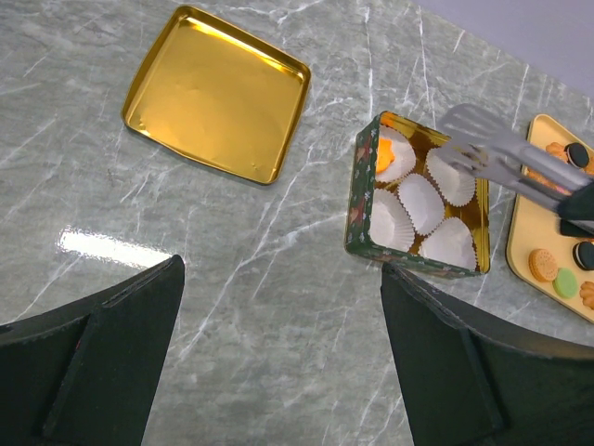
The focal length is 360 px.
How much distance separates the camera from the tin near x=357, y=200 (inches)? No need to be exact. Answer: 17 in
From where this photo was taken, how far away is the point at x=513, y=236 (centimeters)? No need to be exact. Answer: 52 cm
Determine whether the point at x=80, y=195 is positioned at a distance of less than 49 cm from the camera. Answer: yep
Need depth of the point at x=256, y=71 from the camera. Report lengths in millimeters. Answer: 444 mm
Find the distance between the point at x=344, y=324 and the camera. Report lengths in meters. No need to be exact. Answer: 0.40 m
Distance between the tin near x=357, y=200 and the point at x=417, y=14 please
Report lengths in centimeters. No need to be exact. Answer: 37 cm
